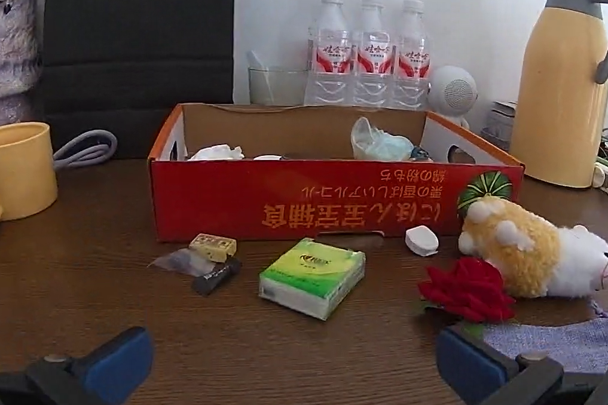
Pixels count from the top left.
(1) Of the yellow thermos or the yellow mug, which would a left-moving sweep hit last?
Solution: the yellow mug
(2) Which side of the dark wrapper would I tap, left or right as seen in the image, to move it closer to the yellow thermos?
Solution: left
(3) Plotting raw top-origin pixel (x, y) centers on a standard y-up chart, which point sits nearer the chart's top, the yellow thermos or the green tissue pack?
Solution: the green tissue pack
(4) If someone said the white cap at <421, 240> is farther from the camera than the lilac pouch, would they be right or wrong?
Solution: right
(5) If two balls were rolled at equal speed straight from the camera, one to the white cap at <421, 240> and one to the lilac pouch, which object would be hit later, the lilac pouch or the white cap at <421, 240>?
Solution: the white cap
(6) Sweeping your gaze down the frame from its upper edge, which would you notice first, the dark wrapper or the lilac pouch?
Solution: the dark wrapper
